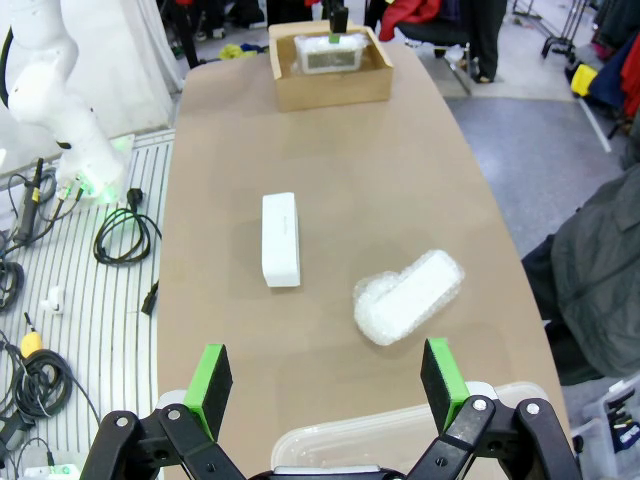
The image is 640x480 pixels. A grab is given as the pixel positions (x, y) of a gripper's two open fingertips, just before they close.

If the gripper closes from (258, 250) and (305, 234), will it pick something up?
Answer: Yes

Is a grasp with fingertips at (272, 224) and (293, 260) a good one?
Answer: No

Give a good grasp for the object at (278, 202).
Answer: [[259, 242], [306, 238]]

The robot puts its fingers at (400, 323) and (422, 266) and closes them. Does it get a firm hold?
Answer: No

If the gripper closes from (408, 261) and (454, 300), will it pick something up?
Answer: Yes

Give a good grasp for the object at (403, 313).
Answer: [[388, 271], [436, 316]]

